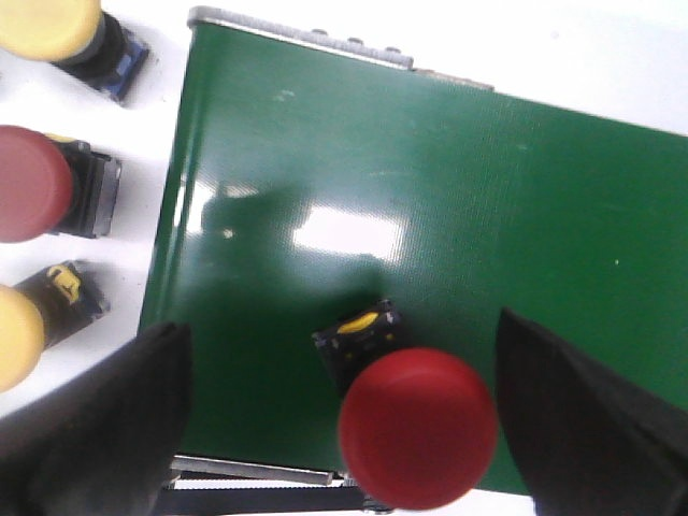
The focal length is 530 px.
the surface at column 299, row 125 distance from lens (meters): 0.189
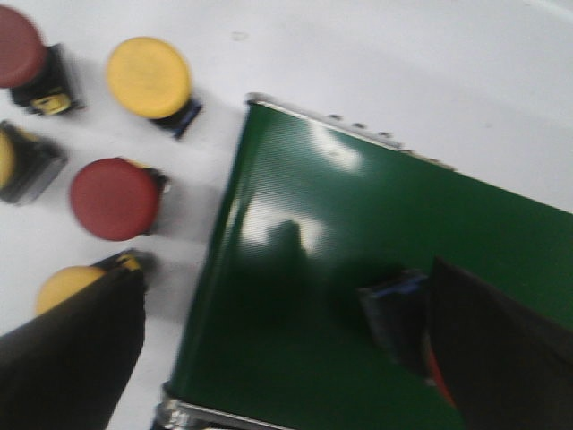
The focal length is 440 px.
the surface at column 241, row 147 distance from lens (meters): 0.219
